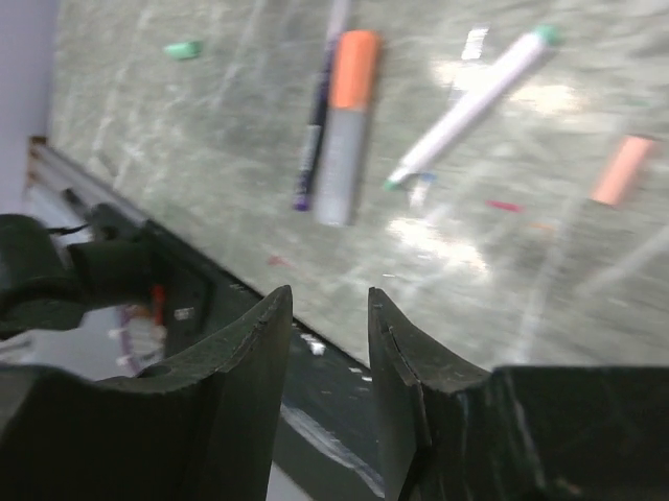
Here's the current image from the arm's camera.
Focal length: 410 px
Swiping on a touchscreen showing this image from the white pen at (x=518, y=57) straight over to the orange cap at (x=359, y=47), would the swipe go left or right? left
Sorting the orange cap at (x=359, y=47) and the white pen at (x=518, y=57) by pixel x in descending order, which comes first, the white pen at (x=518, y=57) or the orange cap at (x=359, y=47)? the white pen
